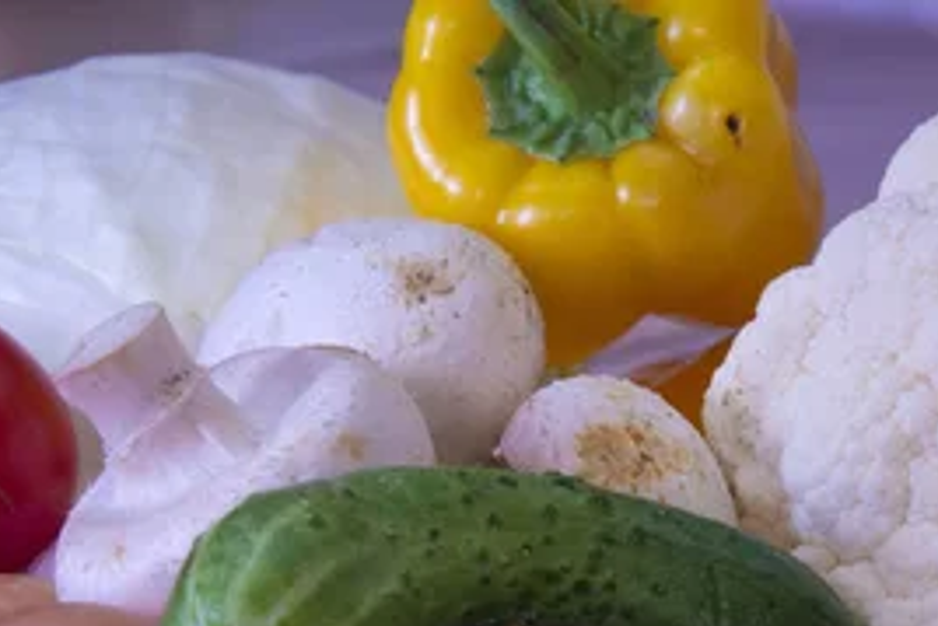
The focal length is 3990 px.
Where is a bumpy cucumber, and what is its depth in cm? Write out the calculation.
Position in the image: (474, 571)
Endpoints: (166, 606), (824, 585)
Size in the image = √((824 - 166)² + (606 - 585)²) = 658 px
Actual size ≈ 10.8 cm
Depth = focal length · actual size / size in the image = 3990 · 10.8 / 658 = 65.5 cm
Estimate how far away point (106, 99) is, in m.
0.949
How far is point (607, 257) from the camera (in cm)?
86.7
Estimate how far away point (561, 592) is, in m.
0.668
